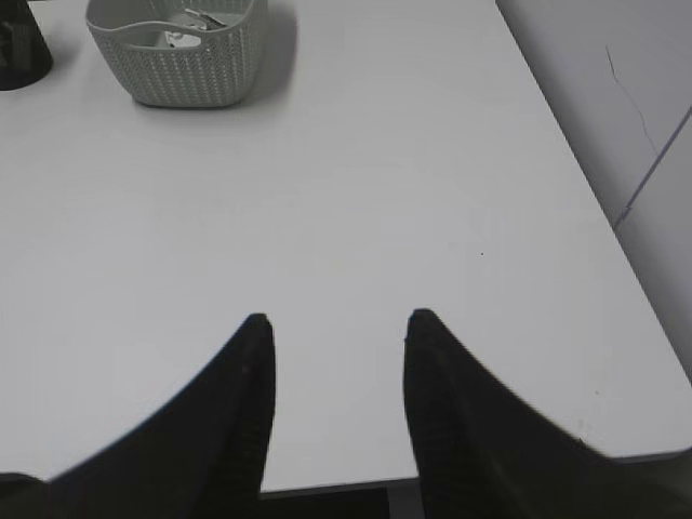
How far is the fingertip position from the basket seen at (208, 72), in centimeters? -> About 42.2 cm straight-line.
